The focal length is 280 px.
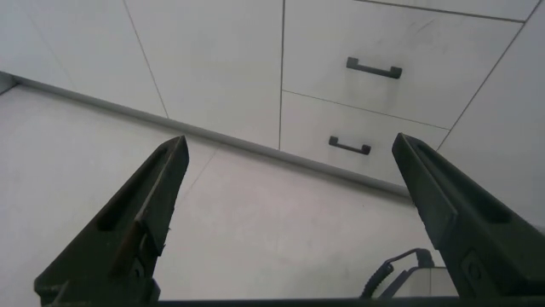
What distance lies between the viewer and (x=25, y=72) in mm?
1046

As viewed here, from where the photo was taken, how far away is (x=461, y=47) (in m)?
0.48

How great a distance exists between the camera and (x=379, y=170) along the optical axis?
2.477 feet

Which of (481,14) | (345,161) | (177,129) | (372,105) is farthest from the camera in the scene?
(177,129)

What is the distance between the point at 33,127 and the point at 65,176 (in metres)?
0.30

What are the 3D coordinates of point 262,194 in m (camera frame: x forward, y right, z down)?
(0.858, -0.024, 0.113)

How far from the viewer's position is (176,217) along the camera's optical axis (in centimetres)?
81.2

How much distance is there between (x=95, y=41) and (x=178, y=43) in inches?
11.10

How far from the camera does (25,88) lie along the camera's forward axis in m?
1.17

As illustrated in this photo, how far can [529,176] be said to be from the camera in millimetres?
621

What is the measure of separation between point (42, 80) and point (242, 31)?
0.90 m

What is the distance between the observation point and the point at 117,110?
1069 millimetres

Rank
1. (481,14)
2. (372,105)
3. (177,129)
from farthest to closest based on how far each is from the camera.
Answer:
(177,129), (372,105), (481,14)

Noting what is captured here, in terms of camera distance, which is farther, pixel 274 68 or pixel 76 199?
pixel 76 199

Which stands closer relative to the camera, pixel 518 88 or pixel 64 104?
pixel 518 88

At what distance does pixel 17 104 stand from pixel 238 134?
3.088ft

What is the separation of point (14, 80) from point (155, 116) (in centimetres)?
70.5

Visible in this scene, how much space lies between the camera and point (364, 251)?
0.76 m

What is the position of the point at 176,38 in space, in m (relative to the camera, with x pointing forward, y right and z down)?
(0.677, -0.224, -0.283)

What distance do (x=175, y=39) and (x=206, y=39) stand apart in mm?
87

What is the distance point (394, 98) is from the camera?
589 millimetres

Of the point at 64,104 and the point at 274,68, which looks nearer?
the point at 274,68

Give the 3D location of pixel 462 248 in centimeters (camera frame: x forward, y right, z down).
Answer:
(8.6, 5.9, 2.8)
